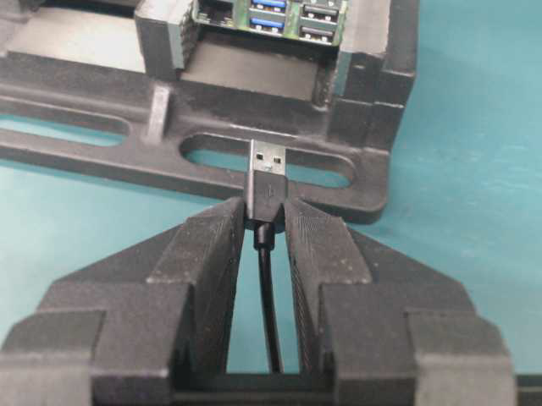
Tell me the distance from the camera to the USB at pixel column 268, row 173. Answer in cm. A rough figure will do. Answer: ~17 cm
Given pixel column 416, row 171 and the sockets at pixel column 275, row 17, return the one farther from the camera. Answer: pixel column 416, row 171
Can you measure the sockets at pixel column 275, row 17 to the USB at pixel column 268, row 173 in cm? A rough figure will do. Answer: ~7 cm
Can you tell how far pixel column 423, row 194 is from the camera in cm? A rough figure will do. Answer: ~24 cm
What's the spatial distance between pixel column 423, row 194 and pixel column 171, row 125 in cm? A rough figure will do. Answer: ~11 cm
